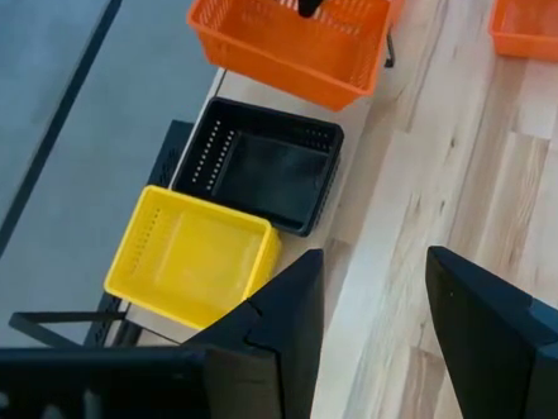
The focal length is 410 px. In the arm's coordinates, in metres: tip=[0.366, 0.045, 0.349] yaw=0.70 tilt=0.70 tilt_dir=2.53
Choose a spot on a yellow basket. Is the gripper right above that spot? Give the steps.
Yellow basket: pixel (199, 248)
Where the gripper would land: (418, 315)
Error right in the image: about -0.232 m
Error up in the image: about 0.072 m
Image right, in the arm's axes = (cos(yaw), sin(yaw)) = (cos(0.70), sin(0.70)) = (0.765, 0.644)
Image up, in the arm's axes = (-sin(yaw), cos(yaw)) = (-0.644, 0.765)
Move = error right * image right + error up * image up = -0.232 * (0.765, 0.644) + 0.072 * (-0.644, 0.765) = (-0.224, -0.094) m
New position = tip + move = (0.366, 0.045) + (-0.224, -0.094) = (0.142, -0.049) m
Length of the move = sqrt((-0.224)^2 + (-0.094)^2) = 0.243 m
Lined up (within 0.02 m)? 0.243 >= 0.02, so no
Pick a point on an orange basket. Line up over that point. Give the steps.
Orange basket: pixel (314, 56)
Where the gripper would land: (418, 315)
Error right in the image: about -0.084 m
Error up in the image: about 0.253 m
Image right, in the arm's axes = (cos(yaw), sin(yaw)) = (cos(0.70), sin(0.70)) = (0.765, 0.644)
Image up, in the arm's axes = (-sin(yaw), cos(yaw)) = (-0.644, 0.765)
Move = error right * image right + error up * image up = -0.084 * (0.765, 0.644) + 0.253 * (-0.644, 0.765) = (-0.227, 0.139) m
New position = tip + move = (0.366, 0.045) + (-0.227, 0.139) = (0.139, 0.184) m
Length of the move = sqrt((-0.227)^2 + 0.139^2) = 0.266 m
Lined up before the move (within 0.02 m)? 0.266 >= 0.02, so no
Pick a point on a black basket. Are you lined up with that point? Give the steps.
Black basket: pixel (261, 163)
Where the gripper would land: (418, 315)
Error right in the image: about -0.170 m
Error up in the image: about 0.173 m
Image right, in the arm's axes = (cos(yaw), sin(yaw)) = (cos(0.70), sin(0.70)) = (0.765, 0.644)
Image up, in the arm's axes = (-sin(yaw), cos(yaw)) = (-0.644, 0.765)
Move = error right * image right + error up * image up = -0.170 * (0.765, 0.644) + 0.173 * (-0.644, 0.765) = (-0.241, 0.023) m
New position = tip + move = (0.366, 0.045) + (-0.241, 0.023) = (0.125, 0.068) m
Length of the move = sqrt((-0.241)^2 + 0.023^2) = 0.242 m
Lined up (within 0.02 m)? 0.242 >= 0.02, so no
